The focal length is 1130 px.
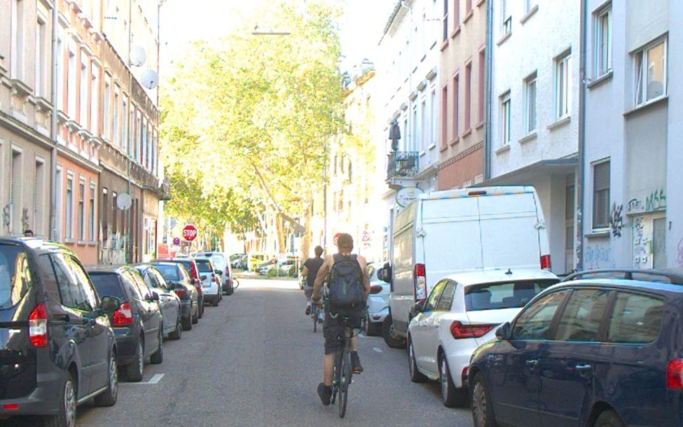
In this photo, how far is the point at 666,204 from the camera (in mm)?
17532

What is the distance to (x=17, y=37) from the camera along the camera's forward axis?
2666 cm

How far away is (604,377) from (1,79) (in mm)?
19096

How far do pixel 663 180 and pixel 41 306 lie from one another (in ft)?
37.3

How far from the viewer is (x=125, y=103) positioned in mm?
45895

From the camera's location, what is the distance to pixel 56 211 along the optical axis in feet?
100

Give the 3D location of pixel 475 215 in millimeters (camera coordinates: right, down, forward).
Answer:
(1944, 32, 16567)

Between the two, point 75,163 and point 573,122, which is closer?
point 573,122

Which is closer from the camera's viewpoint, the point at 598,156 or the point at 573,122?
the point at 598,156

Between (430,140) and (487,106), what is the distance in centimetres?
1143

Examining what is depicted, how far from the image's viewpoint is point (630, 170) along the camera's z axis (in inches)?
761

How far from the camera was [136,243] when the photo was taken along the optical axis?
168 ft

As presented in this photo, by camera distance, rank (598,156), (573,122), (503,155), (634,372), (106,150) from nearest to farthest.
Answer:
(634,372) → (598,156) → (573,122) → (503,155) → (106,150)

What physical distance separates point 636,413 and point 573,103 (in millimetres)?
15924

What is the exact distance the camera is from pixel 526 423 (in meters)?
9.21

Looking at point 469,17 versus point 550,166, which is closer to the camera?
point 550,166

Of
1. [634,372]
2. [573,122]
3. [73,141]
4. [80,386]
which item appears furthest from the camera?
[73,141]

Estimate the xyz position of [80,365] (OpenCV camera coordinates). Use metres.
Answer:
(-2.33, 1.28, 9.95)

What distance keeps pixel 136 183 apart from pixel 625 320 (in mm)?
43258

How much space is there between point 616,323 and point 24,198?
21201 mm

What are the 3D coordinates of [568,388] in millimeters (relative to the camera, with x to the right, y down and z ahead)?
(1673, 1228, 8386)

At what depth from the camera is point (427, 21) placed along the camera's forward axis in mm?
44394

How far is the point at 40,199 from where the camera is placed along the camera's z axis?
96.6ft
